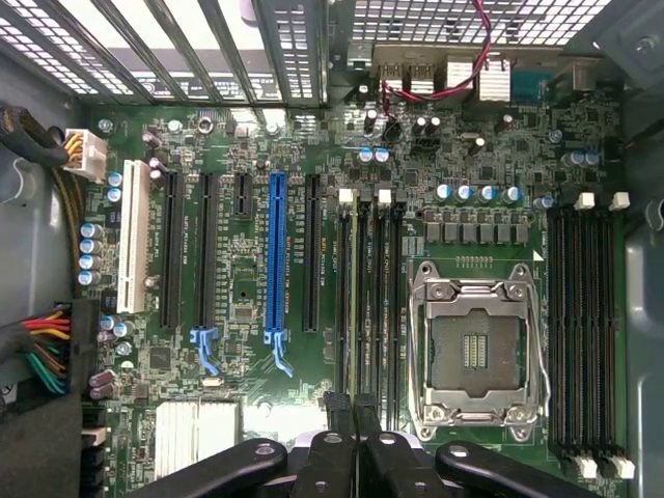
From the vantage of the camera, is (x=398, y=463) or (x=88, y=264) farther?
(x=88, y=264)

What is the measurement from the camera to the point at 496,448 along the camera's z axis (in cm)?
23.6

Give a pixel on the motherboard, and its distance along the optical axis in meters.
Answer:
(487, 157), 0.246 meters

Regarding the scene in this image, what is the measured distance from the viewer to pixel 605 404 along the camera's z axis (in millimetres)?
235

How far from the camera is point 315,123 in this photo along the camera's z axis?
246mm

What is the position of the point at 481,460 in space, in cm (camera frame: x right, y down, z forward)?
(3.3, 4.5, 8.8)

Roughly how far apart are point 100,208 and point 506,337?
0.827 ft

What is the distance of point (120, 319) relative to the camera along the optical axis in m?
0.237

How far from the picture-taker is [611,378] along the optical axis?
0.773ft

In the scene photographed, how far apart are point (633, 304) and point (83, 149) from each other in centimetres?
32.6

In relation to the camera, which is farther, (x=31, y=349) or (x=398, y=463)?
(x=31, y=349)

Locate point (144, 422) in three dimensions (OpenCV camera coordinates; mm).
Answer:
(-109, 98, 236)

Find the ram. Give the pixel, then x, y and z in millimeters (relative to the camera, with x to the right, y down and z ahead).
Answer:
(354,301), at (13, 27, 235)

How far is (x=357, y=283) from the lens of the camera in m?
0.239

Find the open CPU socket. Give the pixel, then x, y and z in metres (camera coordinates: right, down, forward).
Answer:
(478, 348), at (0.086, 0.055, 0.237)

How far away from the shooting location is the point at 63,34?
6.90 inches

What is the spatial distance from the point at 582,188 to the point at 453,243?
0.281ft

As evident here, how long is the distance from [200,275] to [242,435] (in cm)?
9.6

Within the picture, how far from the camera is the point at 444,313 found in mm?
233

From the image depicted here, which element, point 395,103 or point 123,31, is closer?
point 123,31
